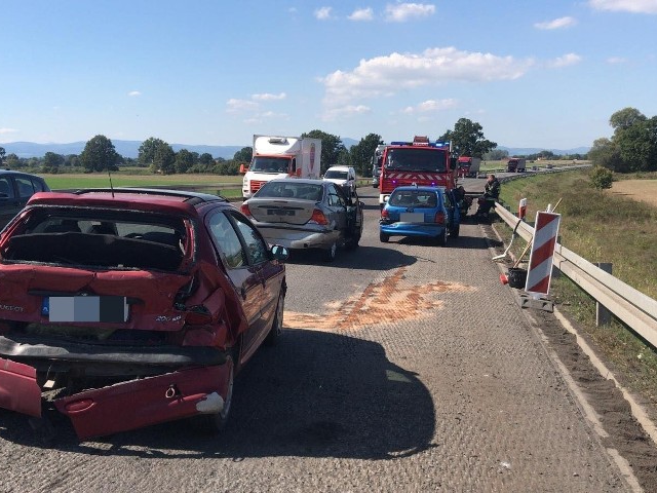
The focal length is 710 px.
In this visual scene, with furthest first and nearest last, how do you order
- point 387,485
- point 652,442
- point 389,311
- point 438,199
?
point 438,199 → point 389,311 → point 652,442 → point 387,485

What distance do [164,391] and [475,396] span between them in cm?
272

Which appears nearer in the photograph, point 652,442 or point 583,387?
point 652,442

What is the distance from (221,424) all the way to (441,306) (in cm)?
566

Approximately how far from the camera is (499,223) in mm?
24096

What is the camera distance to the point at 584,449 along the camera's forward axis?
4.78 m

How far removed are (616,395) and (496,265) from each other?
336 inches

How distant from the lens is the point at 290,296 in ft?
32.9

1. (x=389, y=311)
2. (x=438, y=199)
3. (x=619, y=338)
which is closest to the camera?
(x=619, y=338)

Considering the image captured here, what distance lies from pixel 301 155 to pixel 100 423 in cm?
2640

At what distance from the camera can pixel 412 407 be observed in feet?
18.0

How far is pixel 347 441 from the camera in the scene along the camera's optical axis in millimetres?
4696

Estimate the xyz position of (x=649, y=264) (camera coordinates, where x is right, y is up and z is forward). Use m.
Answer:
(7.83, -0.44, 17.57)

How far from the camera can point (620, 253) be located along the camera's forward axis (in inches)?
749

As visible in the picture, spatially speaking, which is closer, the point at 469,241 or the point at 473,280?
the point at 473,280

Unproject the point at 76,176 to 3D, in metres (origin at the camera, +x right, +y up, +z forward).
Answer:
(-22.12, 6.17, 61.82)

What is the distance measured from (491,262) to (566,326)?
6.40 metres

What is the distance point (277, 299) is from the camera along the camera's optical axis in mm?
6853

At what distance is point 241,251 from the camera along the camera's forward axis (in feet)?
18.6

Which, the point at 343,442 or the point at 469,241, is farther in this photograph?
the point at 469,241

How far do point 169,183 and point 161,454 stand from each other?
146 ft

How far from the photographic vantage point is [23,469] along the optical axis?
3960 mm

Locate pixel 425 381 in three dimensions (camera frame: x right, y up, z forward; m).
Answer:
(0.84, -1.18, 6.21)
